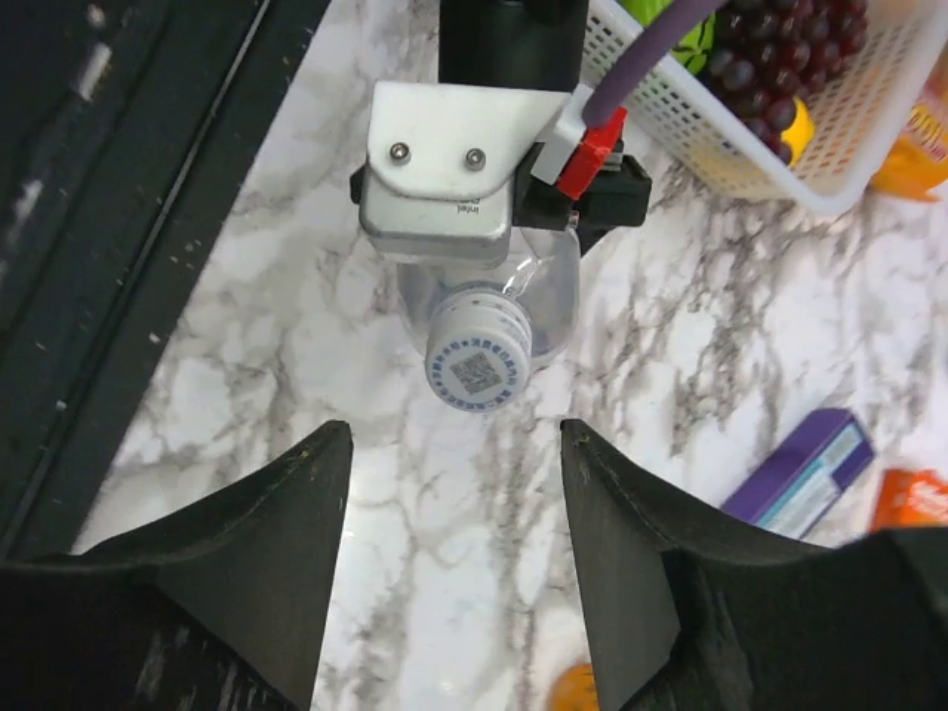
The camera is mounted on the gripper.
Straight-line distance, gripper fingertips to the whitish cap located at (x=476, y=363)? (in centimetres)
2 centimetres

